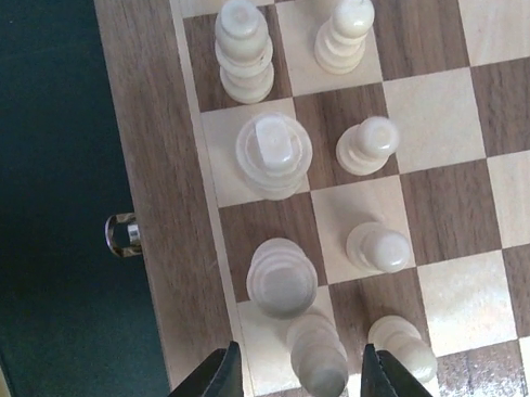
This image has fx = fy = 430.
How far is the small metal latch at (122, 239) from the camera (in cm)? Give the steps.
Actual size: about 1.4 cm
Edge pixels: (118, 214), (126, 256)
Size in the image = sqrt((126 - 118)^2 + (256 - 214)^2) = 43 px
Depth = focal length * actual size / size in the image = 430 * 1.4 / 43 = 14.0 cm
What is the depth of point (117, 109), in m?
0.13
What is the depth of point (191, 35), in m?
0.13
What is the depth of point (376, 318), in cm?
13.8
